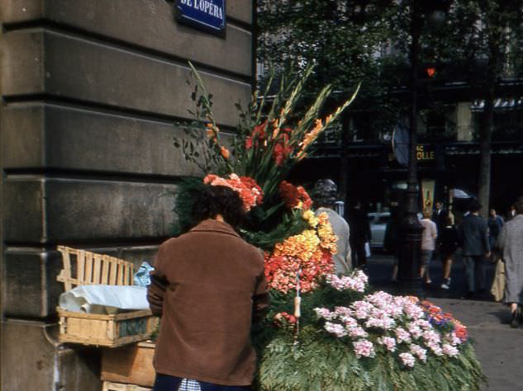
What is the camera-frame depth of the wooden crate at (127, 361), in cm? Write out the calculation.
Edges: (100, 369), (154, 369)
Physical span parallel to the image plane ≈ 33.5 cm
Span in the image = 154 − 100 = 54 px
Focal length ≈ 750 px
Depth = focal length × physical span ÷ span in the image = 750 × 33.5 ÷ 54 = 465.3 cm
